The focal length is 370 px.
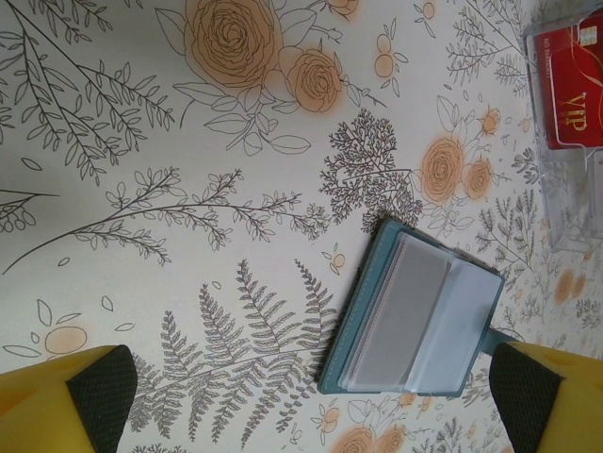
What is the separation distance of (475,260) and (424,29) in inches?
6.48

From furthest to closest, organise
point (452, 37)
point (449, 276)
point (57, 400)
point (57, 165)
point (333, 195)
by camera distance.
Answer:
point (449, 276) > point (452, 37) > point (333, 195) > point (57, 165) > point (57, 400)

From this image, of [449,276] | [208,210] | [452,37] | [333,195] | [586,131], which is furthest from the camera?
[586,131]

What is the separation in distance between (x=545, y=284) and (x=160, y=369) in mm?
355

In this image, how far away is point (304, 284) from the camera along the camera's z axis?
188 mm

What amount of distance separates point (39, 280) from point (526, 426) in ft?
0.485

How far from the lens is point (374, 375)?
0.219 metres

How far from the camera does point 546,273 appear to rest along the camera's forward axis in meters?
0.350

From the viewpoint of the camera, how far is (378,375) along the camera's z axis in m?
0.222

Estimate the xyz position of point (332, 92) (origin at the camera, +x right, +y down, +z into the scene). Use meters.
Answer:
(0.013, -0.062, 0.171)

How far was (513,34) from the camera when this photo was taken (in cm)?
23.7

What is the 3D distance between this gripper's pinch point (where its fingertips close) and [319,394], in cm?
13.4

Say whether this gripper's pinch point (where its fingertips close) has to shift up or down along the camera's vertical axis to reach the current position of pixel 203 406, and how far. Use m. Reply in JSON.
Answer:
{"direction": "down", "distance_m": 0.049}

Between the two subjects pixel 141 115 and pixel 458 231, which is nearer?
pixel 141 115

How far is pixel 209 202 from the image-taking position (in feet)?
0.493

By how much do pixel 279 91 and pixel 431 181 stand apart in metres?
0.116

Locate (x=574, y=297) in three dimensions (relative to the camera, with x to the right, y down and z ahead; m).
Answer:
(0.300, 0.078, 0.404)

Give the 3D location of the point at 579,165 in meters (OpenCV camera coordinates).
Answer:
(0.229, -0.051, 0.303)

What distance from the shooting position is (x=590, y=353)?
1.583 ft

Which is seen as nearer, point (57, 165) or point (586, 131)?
point (57, 165)

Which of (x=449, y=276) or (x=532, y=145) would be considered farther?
(x=532, y=145)

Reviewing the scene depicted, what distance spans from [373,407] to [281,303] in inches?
4.65

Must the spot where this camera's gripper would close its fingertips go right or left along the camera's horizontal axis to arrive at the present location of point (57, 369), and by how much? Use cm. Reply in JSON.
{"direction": "left", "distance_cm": 5.4}

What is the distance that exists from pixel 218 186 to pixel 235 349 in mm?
78

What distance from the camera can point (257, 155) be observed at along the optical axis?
0.157 meters

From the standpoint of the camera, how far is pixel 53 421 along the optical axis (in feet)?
0.218

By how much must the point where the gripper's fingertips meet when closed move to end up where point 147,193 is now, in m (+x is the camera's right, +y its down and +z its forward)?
(-0.060, -0.047, 0.043)
